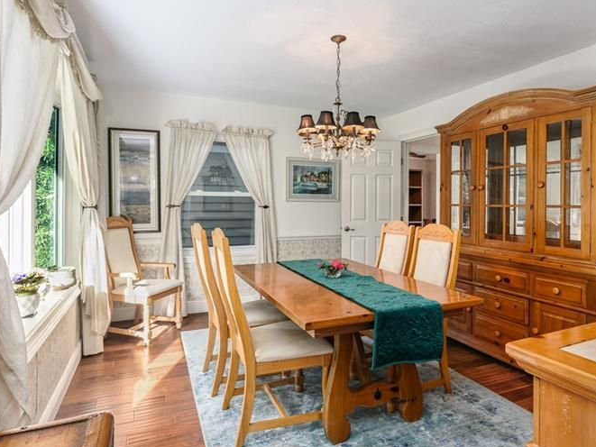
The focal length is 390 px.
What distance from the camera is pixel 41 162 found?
3.02 m

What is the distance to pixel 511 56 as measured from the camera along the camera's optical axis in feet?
10.2

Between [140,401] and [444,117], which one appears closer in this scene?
[140,401]

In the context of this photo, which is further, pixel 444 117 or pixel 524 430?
pixel 444 117

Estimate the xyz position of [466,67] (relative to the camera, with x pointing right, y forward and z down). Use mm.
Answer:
(1484, 3384, -1368)

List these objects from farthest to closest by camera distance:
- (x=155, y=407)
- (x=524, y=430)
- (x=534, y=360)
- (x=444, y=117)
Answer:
(x=444, y=117) → (x=155, y=407) → (x=524, y=430) → (x=534, y=360)

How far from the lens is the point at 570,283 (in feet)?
8.33

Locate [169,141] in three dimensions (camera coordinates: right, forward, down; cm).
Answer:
(-141, 444, -90)

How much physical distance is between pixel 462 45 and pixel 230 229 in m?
3.16

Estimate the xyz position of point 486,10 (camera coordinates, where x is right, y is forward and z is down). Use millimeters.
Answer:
(1189, 2429, -1338)

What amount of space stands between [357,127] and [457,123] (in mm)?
1245

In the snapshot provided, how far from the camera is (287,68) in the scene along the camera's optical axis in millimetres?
3536

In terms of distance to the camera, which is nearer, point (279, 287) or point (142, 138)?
point (279, 287)

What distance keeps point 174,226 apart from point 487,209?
3.22 meters

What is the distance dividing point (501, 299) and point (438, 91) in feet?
7.52

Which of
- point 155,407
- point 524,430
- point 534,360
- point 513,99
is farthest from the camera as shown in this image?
point 513,99

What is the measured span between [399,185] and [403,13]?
2832mm

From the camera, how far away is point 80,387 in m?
2.76

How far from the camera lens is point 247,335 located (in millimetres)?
1959

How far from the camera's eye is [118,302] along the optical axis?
4.06 meters

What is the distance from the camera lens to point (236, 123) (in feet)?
15.6

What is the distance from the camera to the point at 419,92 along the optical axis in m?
4.16

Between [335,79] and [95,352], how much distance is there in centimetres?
325
